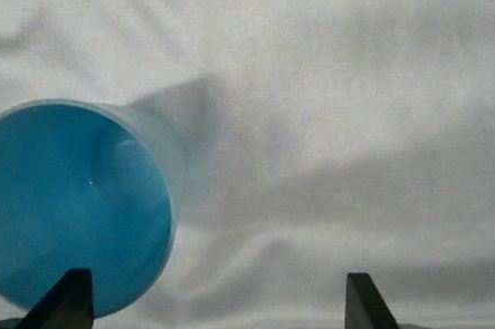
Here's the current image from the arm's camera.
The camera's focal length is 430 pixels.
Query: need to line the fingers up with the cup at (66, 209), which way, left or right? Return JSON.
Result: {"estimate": "left"}
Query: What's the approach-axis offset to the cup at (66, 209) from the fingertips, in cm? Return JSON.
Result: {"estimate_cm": 3.6}
